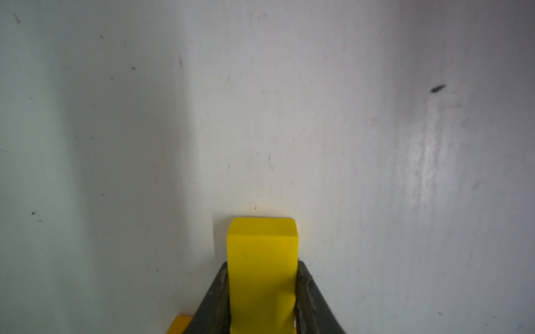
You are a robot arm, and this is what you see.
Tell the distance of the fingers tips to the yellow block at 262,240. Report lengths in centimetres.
2.8 cm

